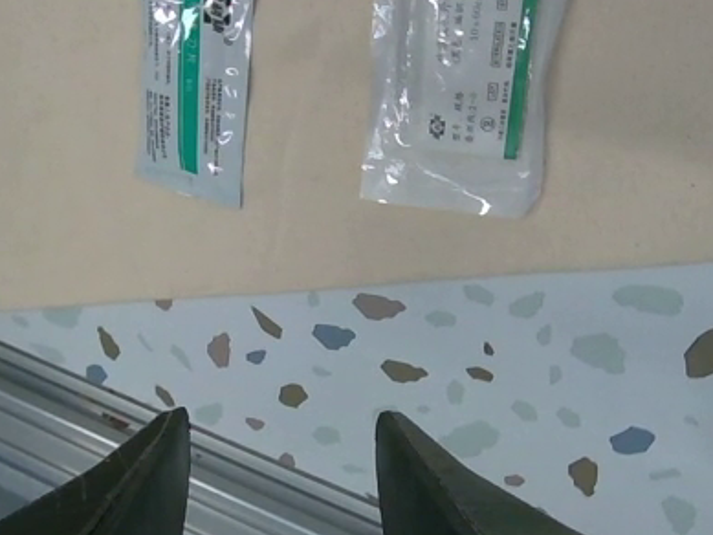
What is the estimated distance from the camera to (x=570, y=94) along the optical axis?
222 millimetres

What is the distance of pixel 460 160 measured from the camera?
240mm

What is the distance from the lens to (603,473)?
0.284 meters

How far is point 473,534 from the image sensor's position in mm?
81

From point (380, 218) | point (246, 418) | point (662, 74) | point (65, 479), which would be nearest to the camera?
point (662, 74)

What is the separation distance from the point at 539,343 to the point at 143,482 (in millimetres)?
197

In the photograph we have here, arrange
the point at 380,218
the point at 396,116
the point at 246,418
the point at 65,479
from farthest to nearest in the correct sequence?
the point at 65,479 → the point at 246,418 → the point at 380,218 → the point at 396,116

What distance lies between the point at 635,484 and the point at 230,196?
0.193 m

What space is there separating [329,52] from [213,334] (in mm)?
141

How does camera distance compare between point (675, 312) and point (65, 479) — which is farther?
point (65, 479)

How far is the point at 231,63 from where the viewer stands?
25.5 centimetres

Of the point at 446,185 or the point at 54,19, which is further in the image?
the point at 54,19

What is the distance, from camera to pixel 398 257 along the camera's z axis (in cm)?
26.9

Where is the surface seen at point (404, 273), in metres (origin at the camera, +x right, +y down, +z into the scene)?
(0.017, 0.003, 0.272)

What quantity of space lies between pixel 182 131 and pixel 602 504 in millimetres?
221

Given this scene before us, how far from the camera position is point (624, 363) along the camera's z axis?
26.0 centimetres

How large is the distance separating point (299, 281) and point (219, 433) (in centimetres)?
11.1

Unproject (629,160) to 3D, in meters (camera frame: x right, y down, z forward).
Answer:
(0.081, -0.031, 0.226)

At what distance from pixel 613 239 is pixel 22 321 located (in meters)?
0.292

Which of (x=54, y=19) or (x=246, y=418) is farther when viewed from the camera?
(x=246, y=418)

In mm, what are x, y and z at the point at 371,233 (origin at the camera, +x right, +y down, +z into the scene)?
(5, -12, 269)

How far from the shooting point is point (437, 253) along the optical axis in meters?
0.263

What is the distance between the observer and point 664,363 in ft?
0.837
